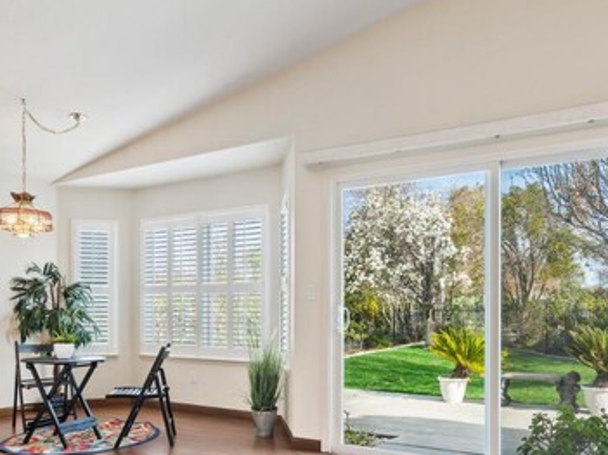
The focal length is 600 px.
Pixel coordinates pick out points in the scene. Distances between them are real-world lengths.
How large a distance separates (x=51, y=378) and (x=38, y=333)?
0.49 metres

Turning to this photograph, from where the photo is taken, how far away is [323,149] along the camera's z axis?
4684 millimetres

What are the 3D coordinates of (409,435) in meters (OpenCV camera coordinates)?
(0.78, 1.53, 4.24)

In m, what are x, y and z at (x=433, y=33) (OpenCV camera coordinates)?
(0.92, -1.35, 4.26)

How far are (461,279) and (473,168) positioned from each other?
77 cm

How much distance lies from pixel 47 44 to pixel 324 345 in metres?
2.81

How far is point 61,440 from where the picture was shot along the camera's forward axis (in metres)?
4.81

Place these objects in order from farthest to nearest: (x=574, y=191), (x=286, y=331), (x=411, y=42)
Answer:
(x=286, y=331) > (x=411, y=42) > (x=574, y=191)

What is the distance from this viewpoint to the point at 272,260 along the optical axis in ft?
19.7

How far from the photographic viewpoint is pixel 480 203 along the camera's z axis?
159 inches

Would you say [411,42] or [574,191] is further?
[411,42]

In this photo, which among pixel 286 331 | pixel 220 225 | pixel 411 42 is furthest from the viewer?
pixel 220 225

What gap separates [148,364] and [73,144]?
2580 mm

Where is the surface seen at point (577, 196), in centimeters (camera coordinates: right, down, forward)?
(173, -20, 367)

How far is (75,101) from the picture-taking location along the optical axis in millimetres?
5050

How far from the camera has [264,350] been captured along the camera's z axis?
5423 millimetres

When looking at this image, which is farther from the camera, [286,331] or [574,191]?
[286,331]

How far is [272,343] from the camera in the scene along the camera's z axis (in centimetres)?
545

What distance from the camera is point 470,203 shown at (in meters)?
4.10

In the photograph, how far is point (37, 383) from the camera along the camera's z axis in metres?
4.99

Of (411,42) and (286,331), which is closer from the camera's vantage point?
(411,42)

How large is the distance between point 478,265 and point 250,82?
2.44 metres

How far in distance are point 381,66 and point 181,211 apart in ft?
10.4
